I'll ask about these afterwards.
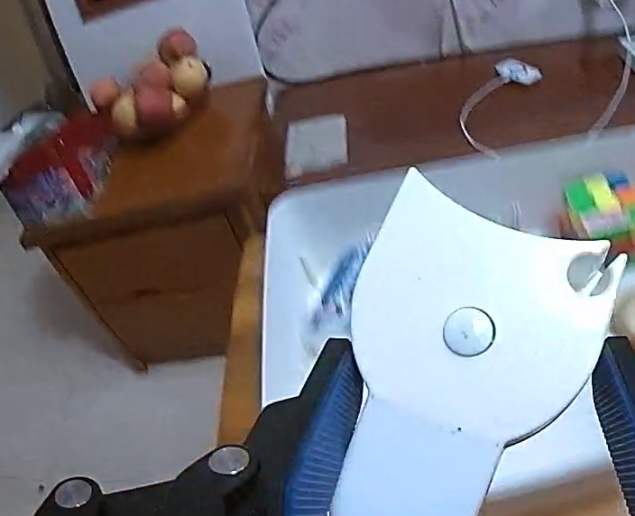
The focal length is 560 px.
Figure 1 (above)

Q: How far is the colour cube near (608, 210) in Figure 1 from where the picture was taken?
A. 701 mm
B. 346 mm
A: B. 346 mm
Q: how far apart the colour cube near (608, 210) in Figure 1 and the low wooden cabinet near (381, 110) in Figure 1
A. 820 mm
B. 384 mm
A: A. 820 mm
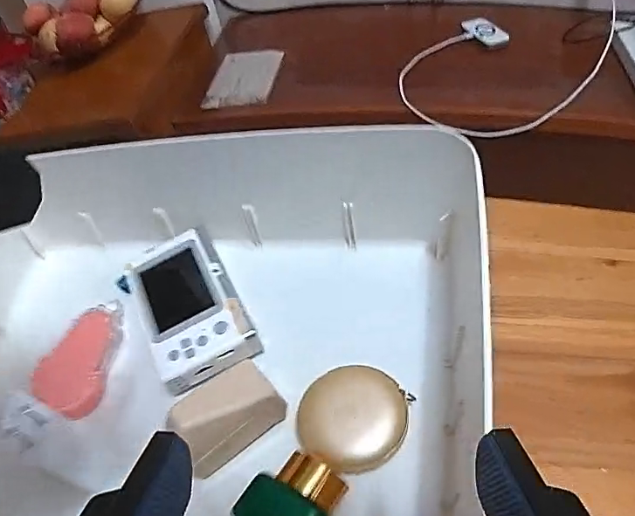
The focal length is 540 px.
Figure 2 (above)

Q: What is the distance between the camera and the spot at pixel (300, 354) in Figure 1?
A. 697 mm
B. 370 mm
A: B. 370 mm
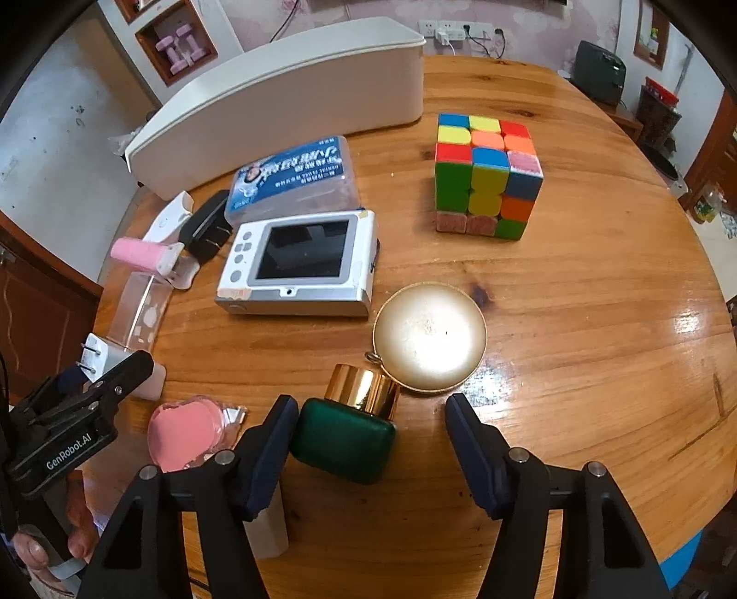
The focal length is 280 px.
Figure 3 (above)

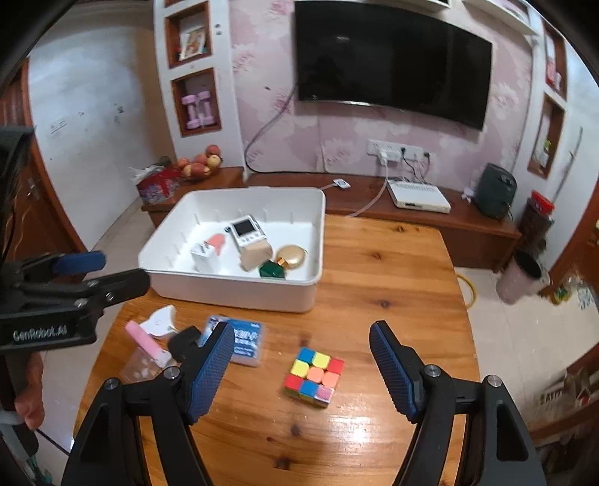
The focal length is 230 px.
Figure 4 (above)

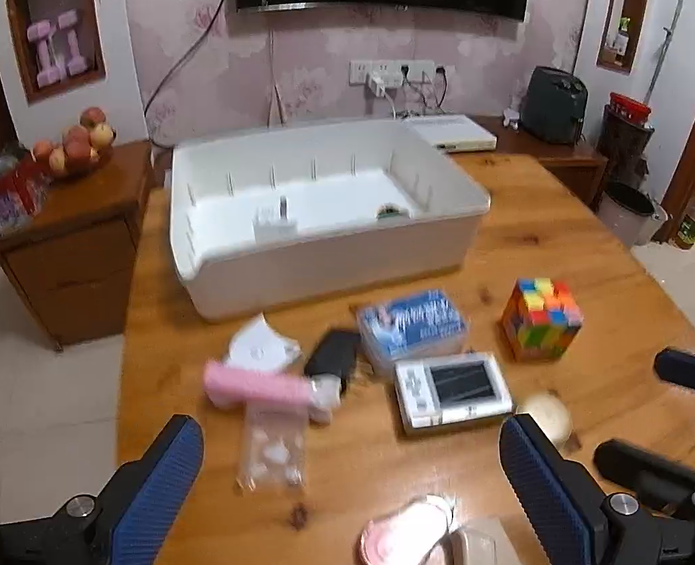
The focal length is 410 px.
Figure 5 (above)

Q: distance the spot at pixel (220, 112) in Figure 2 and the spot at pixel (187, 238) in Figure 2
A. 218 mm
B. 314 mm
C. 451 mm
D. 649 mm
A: D. 649 mm
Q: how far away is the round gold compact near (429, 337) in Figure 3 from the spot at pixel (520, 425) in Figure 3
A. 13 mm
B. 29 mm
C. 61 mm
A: C. 61 mm
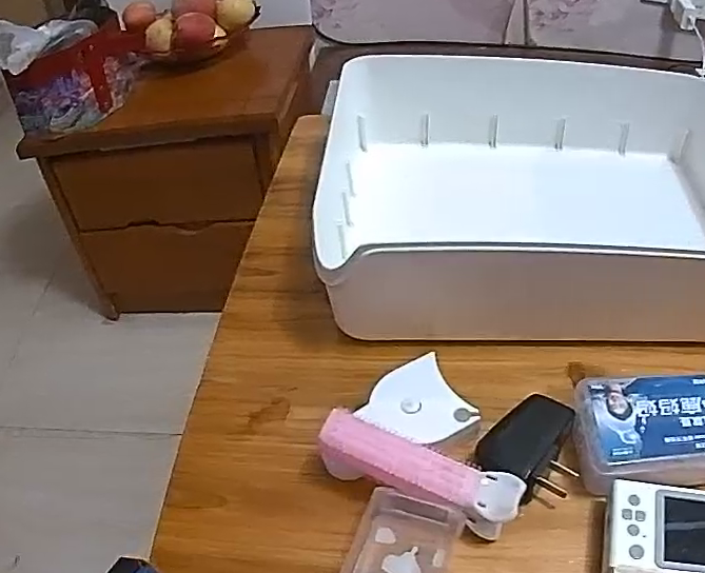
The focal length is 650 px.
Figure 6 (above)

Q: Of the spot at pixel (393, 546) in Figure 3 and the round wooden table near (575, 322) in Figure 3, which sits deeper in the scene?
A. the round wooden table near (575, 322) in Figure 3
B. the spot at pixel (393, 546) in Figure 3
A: A. the round wooden table near (575, 322) in Figure 3
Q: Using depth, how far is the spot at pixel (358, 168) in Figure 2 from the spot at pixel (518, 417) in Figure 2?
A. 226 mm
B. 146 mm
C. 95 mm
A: B. 146 mm
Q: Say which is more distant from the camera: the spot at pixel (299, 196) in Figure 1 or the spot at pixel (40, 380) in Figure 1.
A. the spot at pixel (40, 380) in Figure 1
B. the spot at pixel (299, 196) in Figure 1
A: A. the spot at pixel (40, 380) in Figure 1
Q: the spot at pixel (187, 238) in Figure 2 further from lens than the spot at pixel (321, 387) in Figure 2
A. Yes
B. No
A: A. Yes
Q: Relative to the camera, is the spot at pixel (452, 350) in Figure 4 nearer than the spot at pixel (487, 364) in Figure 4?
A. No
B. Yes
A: B. Yes
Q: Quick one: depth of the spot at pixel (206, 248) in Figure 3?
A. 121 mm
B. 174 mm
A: B. 174 mm
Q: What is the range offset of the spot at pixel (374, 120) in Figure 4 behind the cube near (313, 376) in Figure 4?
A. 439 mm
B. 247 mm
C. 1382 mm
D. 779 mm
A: D. 779 mm
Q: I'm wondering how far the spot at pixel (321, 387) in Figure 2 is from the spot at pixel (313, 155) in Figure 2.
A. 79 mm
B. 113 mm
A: B. 113 mm
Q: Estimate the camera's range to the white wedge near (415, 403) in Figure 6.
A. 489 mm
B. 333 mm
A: B. 333 mm
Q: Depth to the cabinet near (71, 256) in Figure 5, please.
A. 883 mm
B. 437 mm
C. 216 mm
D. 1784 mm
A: A. 883 mm
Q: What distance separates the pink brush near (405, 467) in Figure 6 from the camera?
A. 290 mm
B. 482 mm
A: A. 290 mm
